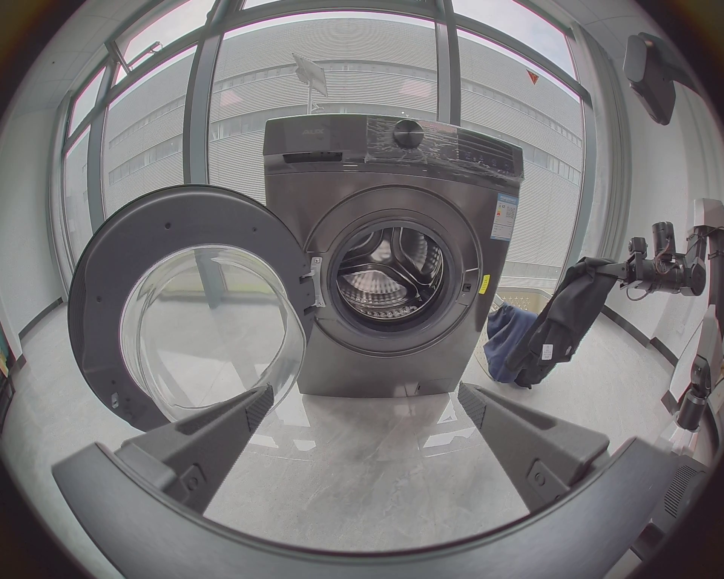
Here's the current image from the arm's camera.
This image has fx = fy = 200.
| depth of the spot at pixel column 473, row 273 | 460mm |
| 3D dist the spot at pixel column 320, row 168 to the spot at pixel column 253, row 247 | 206mm |
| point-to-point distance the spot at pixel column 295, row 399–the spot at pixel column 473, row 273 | 727mm |
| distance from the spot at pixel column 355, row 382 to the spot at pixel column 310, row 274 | 409mm |
